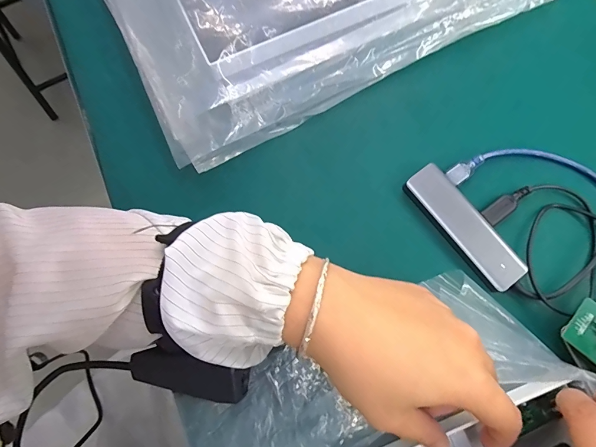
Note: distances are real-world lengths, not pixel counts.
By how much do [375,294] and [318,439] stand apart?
0.385ft

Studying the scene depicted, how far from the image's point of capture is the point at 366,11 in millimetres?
271

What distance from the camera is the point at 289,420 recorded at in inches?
9.41

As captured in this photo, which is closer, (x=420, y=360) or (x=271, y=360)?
(x=420, y=360)

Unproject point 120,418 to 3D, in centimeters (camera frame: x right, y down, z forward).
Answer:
(-21.9, 24.0, 43.1)

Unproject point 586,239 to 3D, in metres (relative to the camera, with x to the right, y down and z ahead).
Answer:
(0.218, 0.012, 0.271)

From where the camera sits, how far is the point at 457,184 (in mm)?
272

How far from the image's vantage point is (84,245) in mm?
201

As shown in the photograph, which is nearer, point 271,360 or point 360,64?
point 271,360

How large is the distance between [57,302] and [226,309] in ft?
0.314

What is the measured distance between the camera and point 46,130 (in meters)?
1.143

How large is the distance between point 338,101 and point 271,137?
6.2 centimetres

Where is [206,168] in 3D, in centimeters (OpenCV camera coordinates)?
(-7.1, -4.2, 27.0)

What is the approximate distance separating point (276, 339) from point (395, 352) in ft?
0.195

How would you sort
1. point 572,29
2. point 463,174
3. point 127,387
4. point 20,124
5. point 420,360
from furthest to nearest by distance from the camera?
point 20,124 > point 127,387 > point 572,29 > point 463,174 > point 420,360

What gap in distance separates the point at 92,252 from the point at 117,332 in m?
0.048

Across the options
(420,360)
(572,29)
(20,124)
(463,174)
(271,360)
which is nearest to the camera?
(420,360)

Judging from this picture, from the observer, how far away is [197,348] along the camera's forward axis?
188 millimetres

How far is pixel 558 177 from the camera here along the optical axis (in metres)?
0.277

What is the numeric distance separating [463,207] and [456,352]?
0.127 m

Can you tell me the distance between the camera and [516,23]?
30.1cm

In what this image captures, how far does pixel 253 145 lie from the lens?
10.99 inches

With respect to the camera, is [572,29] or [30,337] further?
[572,29]
